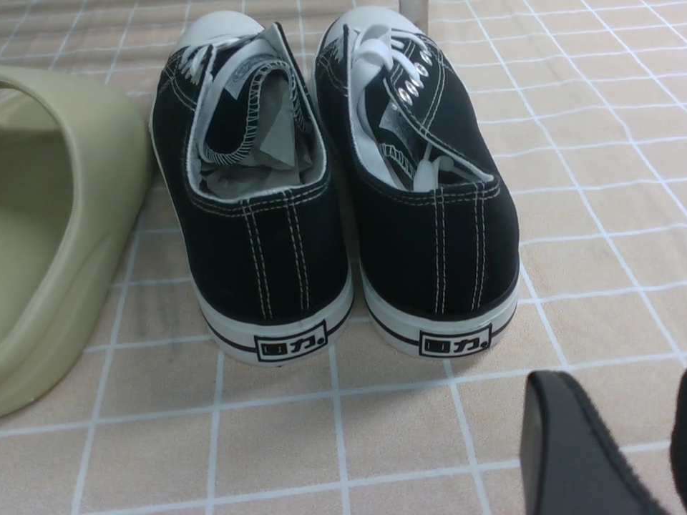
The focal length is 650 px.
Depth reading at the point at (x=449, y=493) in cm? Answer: 23.5 centimeters
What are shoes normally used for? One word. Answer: Walking
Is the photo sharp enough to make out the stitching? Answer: Yes, the white stitching is clearly visible.
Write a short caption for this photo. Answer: A pair of black canvas sneakers with white soles sits on a tiled floor.
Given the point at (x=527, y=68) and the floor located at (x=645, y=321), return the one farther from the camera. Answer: the point at (x=527, y=68)
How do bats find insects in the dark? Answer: Many bats use echolocation, making calls and listening for the echoes.
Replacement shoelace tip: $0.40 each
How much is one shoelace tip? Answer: $0.40 each
